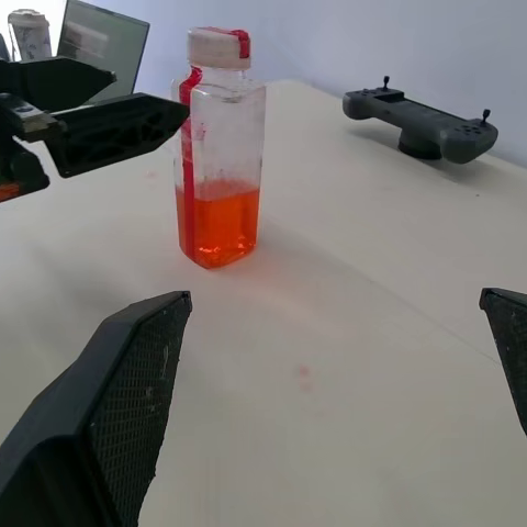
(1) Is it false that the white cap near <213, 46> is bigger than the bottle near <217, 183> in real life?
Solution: yes
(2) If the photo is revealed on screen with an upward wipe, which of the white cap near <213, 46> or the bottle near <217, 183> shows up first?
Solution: the bottle
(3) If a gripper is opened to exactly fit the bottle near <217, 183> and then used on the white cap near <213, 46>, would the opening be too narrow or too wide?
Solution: too wide
